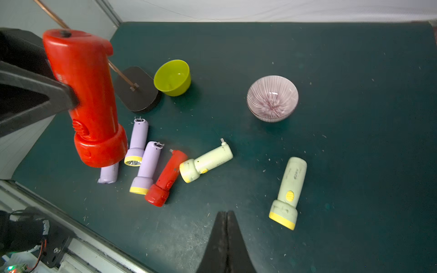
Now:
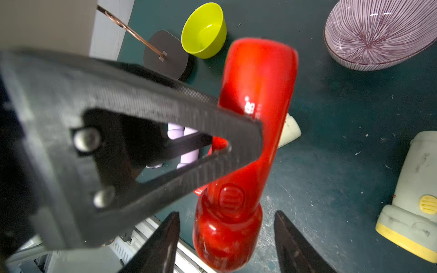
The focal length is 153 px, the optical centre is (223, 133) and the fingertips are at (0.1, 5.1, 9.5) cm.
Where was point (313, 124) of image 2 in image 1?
[241, 152]
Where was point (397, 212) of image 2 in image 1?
[277, 202]
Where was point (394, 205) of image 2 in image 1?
[277, 199]
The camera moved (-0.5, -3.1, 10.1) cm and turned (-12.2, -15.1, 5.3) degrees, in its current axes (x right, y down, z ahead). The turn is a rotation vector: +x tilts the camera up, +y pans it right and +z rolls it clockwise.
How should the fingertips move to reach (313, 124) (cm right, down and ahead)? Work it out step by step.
In image 1: (241, 152)
Lens distortion: small
Without the rotation = (241, 152) rotated by (12.2, 15.1, -5.3) degrees = (284, 115)
Disparity in x = 284 - 313 = -29 px
Pixels from centre = 284 - 223 = 61 px
Depth = (focal length * move right - pixels from centre * move ahead) / disparity = (153 * (-0.5) - 61 * 10.1) / (-29) = (-76.5 - 616.1) / (-29) = -692.6 / (-29) = 23.9 cm
Right of the camera ≈ 14.0 cm
Down from the camera ≈ -1.2 cm
Offset = (right, down, depth) - fingertips = (14.0, -1.2, 23.9) - (0.1, 5.1, 9.5) = (13.9, -6.3, 14.4) cm
If I closed now, would that point be between the fingertips? no
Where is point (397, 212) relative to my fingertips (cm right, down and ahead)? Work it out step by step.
In image 1: (277, 202)
Lens distortion: small
Without the rotation = (277, 202) rotated by (12.2, 15.1, -5.3) degrees = (328, 165)
Disparity in x = 328 - 397 = -69 px
Pixels from centre = 328 - 223 = 105 px
Depth = (focal length * move right - pixels from centre * move ahead) / disparity = (153 * (-0.5) - 105 * 10.1) / (-69) = (-76.5 - 1060.5) / (-69) = -1137 / (-69) = 16.5 cm
Right of the camera ≈ 18.8 cm
Down from the camera ≈ 8.1 cm
Offset = (right, down, depth) - fingertips = (18.8, 8.1, 16.5) - (0.1, 5.1, 9.5) = (18.7, 3.0, 7.0) cm
If I closed now, would that point be between the fingertips? no
